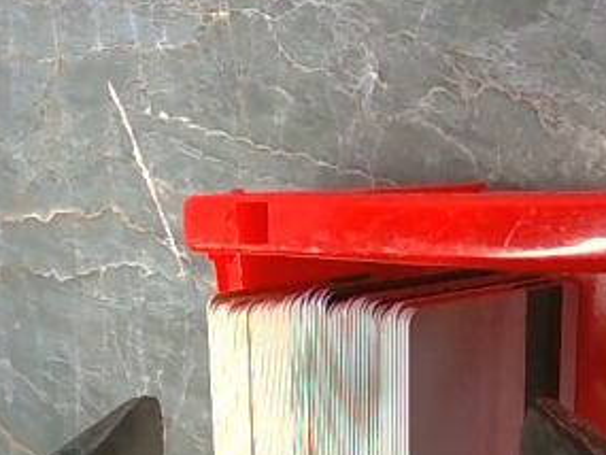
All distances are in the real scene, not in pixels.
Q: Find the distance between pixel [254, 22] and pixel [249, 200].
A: 4.4 inches
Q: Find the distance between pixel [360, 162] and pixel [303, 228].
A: 3.6 inches
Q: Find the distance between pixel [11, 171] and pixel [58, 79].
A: 1.7 inches
